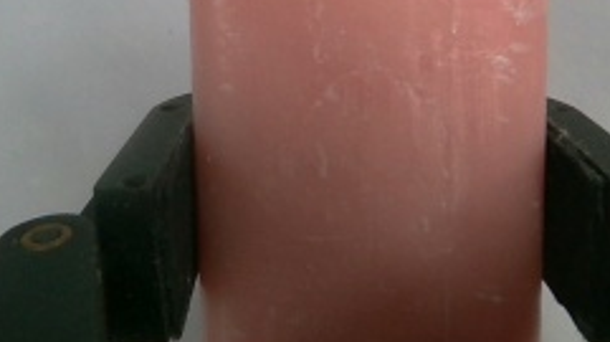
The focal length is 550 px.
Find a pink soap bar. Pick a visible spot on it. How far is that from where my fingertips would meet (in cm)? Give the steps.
Where the fingertips would meet: at (359, 138), depth ≈ 11.2 cm
Pink soap bar: at (370, 24), depth ≈ 7.4 cm
Ahead = object depth - fingertip depth = 7.4 - 11.2 = -3.8 cm
Right of the fingertips ≈ -0.1 cm
Down from the fingertips ≈ -1.8 cm
Distance = √(ahead² + right² + down²) = √((-3.8)² + (-0.1)² + (-1.8)²) = 4.2 cm
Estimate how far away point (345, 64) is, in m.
0.075
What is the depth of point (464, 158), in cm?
7.6
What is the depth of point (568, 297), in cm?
7.8
